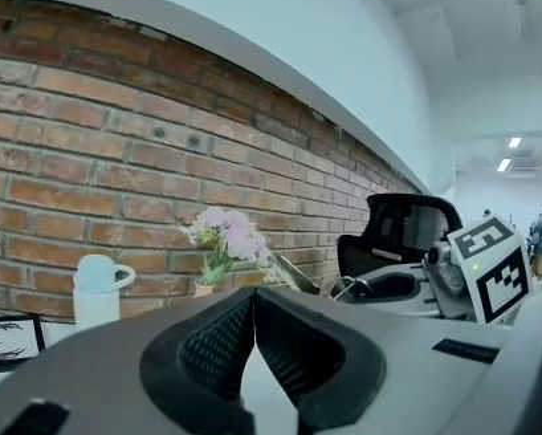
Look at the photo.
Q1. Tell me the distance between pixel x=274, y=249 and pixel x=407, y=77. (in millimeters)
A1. About 1364mm.

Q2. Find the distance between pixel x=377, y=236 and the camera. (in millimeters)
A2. About 542mm.

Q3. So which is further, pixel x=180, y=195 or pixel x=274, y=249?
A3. Pixel x=274, y=249.

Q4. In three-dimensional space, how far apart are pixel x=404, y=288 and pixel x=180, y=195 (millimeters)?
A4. About 440mm.

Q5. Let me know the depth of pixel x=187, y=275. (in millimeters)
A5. About 460mm.

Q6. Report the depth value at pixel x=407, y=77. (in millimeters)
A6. About 985mm.

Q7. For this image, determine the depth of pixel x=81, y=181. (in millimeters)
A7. About 288mm.

